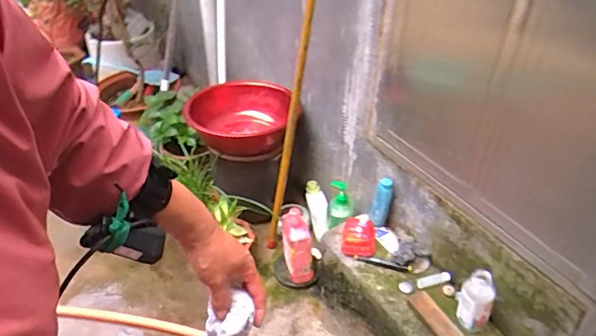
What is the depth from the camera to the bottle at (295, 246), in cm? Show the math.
Opposite edges: (294, 207), (299, 284)
Actual span across the view ≈ 26.1 cm
Span in the image = √((299 - 294)² + (284 - 207)²) = 77 px
Focal length ≈ 480 px
Distance = focal length · actual span / span in the image = 480 · 26.1 / 77 = 162.7 cm
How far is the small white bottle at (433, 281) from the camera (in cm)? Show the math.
Opposite edges: (416, 285), (451, 275)
Actual span across the view ≈ 10.2 cm
Span in the image = √((451 - 416)² + (285 - 275)²) = 36 px
Distance = focal length · actual span / span in the image = 480 · 10.2 / 36 = 136.0 cm
